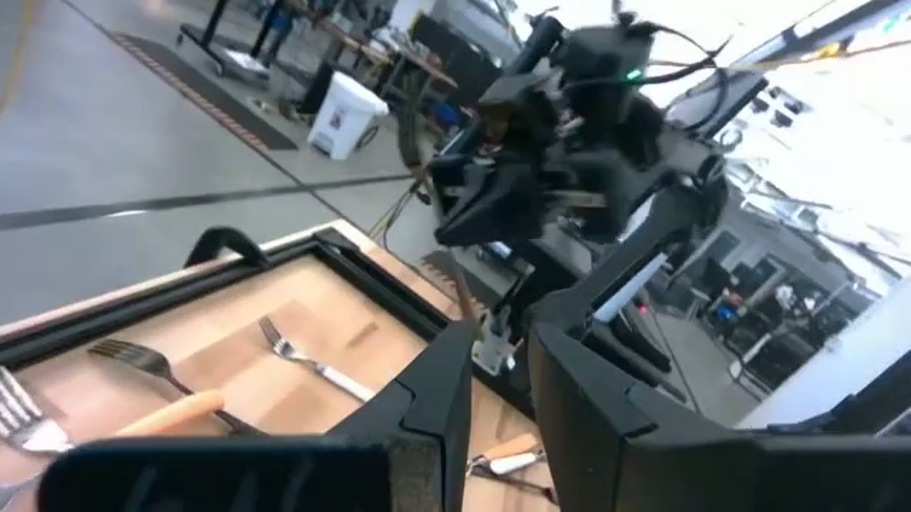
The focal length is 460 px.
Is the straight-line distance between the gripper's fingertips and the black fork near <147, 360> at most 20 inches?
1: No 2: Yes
2: Yes
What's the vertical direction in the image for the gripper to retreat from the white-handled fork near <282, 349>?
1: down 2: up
2: up
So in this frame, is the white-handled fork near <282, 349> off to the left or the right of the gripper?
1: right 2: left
2: left
